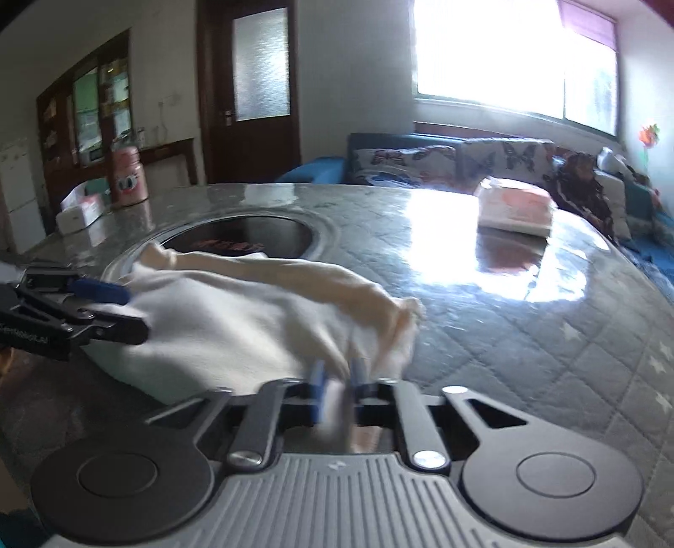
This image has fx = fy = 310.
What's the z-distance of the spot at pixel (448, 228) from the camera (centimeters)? 41.3
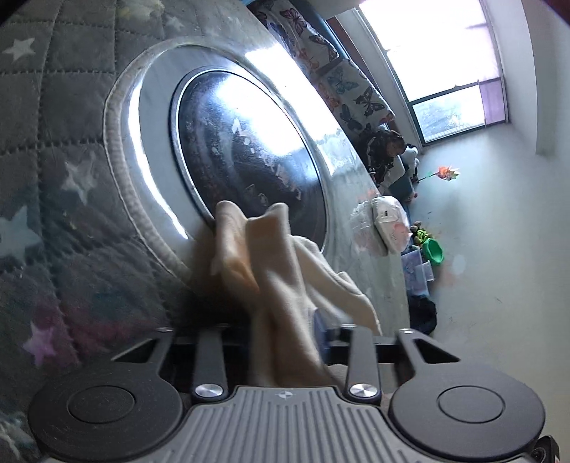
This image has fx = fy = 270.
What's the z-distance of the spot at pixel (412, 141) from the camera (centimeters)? 279.5
